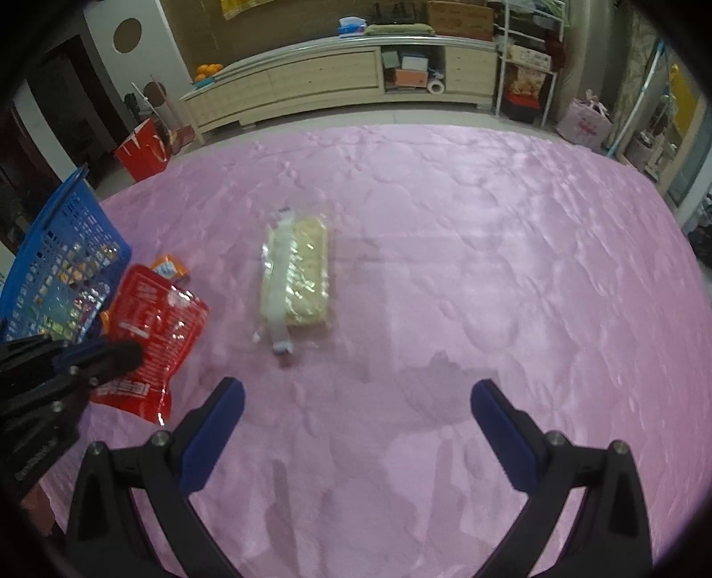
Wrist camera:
Estimate depth: the point at (248, 303). Use centimetres. Answer: 18.1
What's the range from the camera to the point at (259, 90)? Use centimetres. Answer: 102.8
How far is it from the point at (212, 146) over to the point at (337, 125)? Use centimetres. Answer: 77.0
The point at (392, 470) — depth? Use centimetres. Answer: 12.1
